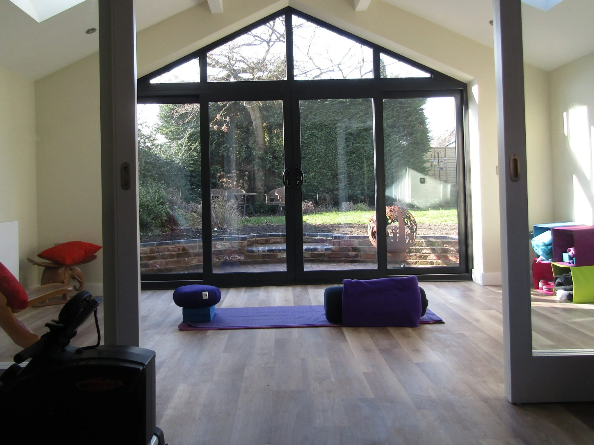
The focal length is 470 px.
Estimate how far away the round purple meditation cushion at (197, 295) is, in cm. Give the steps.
Endpoints: (173, 296), (221, 296)
Physical span ≈ 35.9 cm
Span in pixels = 221 − 173 = 48 px
Depth = focal length × physical span ÷ span in pixels = 470 × 35.9 ÷ 48 = 351.5 cm
